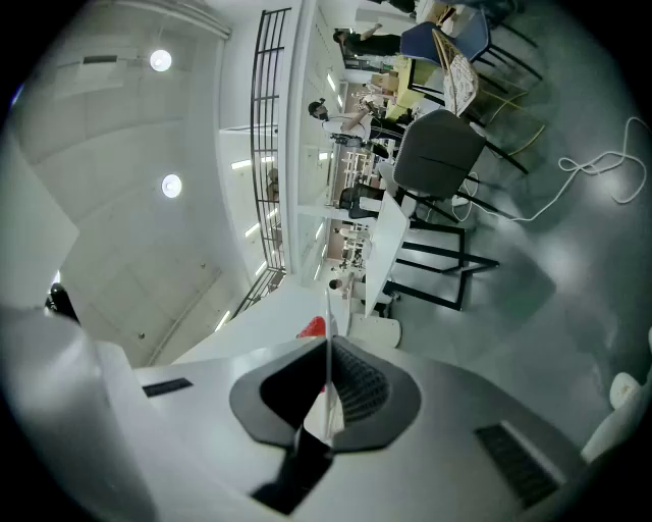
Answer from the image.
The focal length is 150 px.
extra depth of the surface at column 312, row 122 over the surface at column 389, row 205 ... 2.33 m
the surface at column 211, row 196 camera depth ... 3.94 m
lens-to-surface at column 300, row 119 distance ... 2.55 m
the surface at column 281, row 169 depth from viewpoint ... 3.20 m
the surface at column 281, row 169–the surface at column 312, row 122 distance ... 1.66 m
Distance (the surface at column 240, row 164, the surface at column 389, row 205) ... 6.58 m
